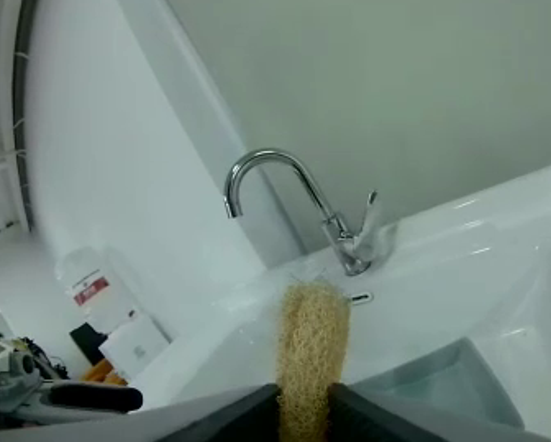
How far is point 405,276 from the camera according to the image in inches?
12.71

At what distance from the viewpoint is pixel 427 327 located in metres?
0.304

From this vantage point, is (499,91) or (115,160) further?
(115,160)

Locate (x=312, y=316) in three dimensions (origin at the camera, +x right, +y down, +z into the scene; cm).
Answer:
(1.6, 4.2, 10.3)

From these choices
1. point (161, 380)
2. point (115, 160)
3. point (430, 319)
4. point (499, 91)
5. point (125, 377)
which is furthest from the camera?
point (125, 377)

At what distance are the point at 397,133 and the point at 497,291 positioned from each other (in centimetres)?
37.3

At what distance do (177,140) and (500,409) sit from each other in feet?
2.533

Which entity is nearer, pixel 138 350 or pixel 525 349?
pixel 525 349

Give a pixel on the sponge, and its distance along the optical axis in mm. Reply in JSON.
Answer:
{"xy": [309, 388], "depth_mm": 87}

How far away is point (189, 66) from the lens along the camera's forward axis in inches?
27.00

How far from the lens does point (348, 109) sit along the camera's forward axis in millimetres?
531

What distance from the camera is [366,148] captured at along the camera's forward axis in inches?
21.16

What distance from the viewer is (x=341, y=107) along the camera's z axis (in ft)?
1.767

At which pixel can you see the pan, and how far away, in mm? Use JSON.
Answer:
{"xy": [458, 372], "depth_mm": 227}

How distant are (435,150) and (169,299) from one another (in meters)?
1.075

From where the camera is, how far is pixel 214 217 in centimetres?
64.6

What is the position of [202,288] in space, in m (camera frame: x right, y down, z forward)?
(-0.251, 0.222, 0.809)

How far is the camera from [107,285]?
1.164 m

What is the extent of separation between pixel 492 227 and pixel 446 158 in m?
0.215
